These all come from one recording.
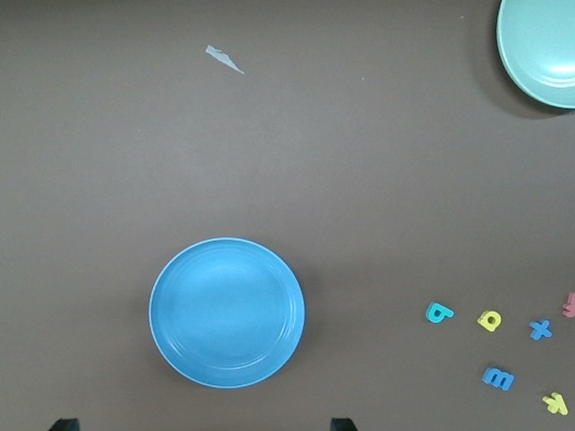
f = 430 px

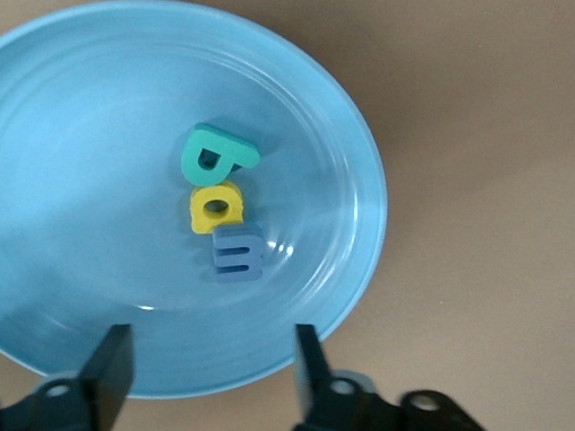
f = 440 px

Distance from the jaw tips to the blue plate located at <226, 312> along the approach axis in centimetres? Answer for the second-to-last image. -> 39.3
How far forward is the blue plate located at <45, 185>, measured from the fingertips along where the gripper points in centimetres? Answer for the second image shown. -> 3.4
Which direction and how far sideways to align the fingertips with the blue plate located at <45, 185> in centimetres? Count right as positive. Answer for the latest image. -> -7.6
